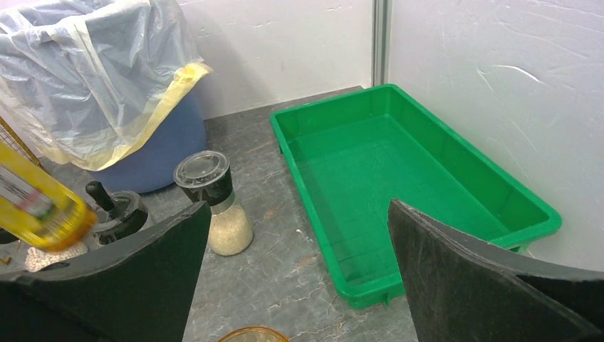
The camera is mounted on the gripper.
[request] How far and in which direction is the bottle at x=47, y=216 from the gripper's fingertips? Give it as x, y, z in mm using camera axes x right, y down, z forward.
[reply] -176, 14, 64
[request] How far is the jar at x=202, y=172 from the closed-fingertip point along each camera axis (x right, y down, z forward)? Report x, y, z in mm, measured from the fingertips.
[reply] -105, -16, 184
